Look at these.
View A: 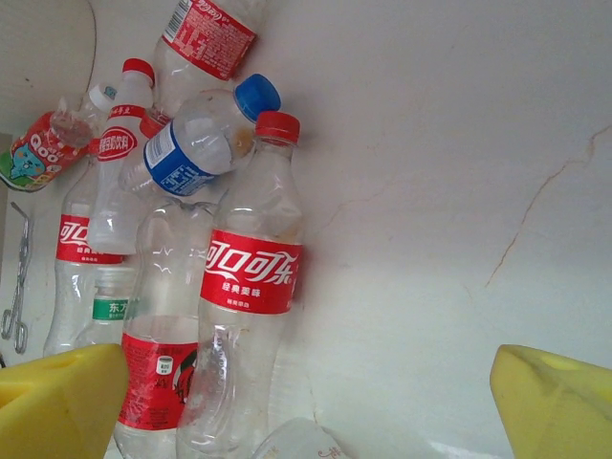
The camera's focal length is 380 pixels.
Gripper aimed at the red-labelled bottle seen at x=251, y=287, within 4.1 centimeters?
No
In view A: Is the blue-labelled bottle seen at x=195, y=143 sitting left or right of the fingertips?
Left
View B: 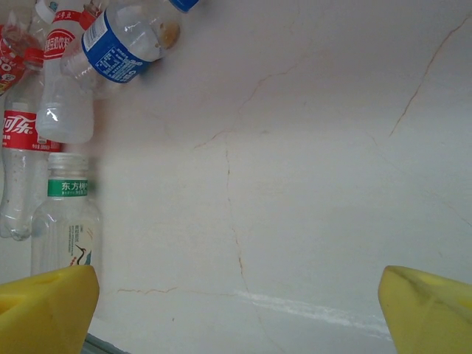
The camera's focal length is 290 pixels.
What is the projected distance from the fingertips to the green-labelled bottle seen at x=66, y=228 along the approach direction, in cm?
18 centimeters
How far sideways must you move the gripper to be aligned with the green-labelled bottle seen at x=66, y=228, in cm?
18 centimeters left
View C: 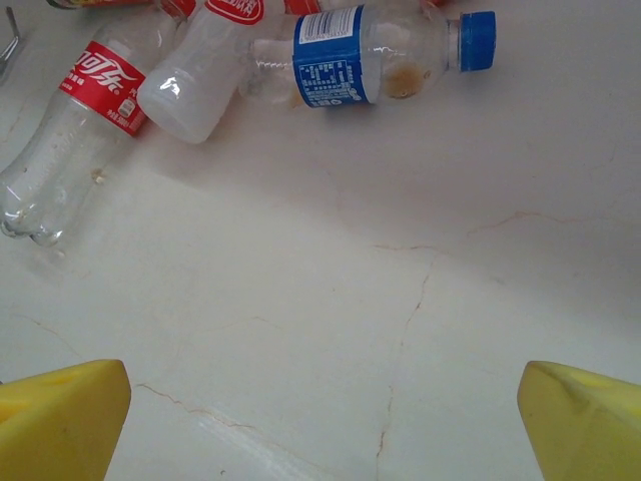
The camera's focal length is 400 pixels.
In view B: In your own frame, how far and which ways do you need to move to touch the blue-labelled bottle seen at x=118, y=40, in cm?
10 centimeters left, then 7 centimeters up, then 20 centimeters forward
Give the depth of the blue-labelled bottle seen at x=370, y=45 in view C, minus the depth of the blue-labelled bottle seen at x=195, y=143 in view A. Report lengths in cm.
-6 centimeters
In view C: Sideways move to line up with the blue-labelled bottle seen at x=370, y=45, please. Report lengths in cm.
3 centimeters right
